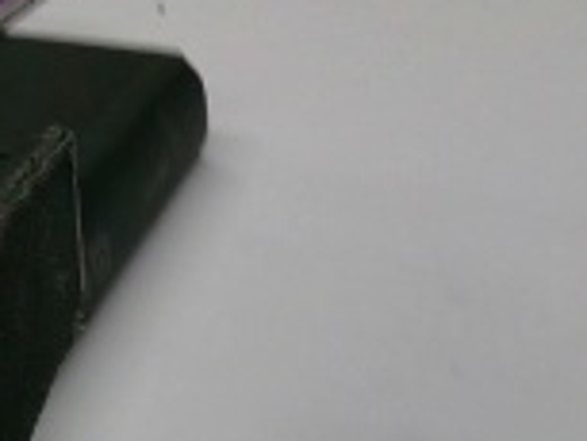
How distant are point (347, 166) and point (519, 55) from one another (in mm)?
113

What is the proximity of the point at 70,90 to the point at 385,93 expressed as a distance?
5.03 inches

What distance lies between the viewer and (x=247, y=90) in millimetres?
323

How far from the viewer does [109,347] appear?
0.216m

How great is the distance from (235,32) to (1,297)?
302 mm

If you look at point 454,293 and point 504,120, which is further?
point 504,120

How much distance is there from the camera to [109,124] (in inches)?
9.00

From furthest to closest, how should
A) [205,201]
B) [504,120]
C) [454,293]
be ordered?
[504,120]
[205,201]
[454,293]

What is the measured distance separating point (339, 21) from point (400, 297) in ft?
0.600

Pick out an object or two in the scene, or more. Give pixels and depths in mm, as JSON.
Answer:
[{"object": "black notebook", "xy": [105, 101], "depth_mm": 239}]

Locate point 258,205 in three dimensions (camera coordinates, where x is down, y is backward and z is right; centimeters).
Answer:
(-0.5, -26.4, -1.1)

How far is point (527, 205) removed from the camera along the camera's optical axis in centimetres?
26.4

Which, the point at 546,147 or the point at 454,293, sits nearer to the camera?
the point at 454,293

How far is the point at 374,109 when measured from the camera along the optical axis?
31.2 cm

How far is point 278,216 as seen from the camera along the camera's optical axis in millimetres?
260

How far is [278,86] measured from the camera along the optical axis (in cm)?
32.7

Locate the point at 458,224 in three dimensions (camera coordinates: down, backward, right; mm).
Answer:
(1, -256, 50)

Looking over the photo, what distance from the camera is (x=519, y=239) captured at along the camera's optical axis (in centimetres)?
25.0
